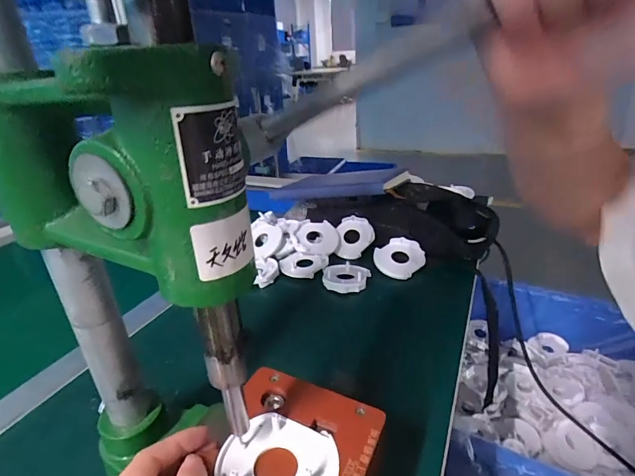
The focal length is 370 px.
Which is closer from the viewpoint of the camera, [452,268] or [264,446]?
[264,446]

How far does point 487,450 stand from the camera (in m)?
0.463

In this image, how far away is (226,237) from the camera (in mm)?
149

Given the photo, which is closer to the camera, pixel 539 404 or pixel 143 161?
pixel 143 161

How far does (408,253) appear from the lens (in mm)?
540

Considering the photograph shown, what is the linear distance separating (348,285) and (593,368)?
1.870ft

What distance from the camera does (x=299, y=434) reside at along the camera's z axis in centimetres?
23.5

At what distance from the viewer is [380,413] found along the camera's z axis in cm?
24.5

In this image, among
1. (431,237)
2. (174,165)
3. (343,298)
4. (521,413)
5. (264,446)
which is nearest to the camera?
(174,165)

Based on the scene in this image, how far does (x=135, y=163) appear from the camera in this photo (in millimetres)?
132

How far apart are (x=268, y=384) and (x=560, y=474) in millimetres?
395

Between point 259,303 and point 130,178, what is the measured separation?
1.229ft

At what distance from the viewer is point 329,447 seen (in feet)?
0.739

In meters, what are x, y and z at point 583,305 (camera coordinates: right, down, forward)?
(0.524, 0.132, 0.733)

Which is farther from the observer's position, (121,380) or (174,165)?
(121,380)

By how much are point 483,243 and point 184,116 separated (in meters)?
0.553

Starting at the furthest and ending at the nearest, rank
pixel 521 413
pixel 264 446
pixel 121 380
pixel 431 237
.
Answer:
pixel 521 413
pixel 431 237
pixel 121 380
pixel 264 446

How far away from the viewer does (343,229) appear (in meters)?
0.586

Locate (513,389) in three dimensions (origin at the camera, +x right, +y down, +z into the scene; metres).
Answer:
(0.371, 0.286, 0.705)

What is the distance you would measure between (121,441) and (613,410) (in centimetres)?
74.1

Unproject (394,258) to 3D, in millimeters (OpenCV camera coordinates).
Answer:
(111, 30, 536)

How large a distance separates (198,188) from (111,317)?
5.86 inches

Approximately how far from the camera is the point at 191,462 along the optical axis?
211 mm
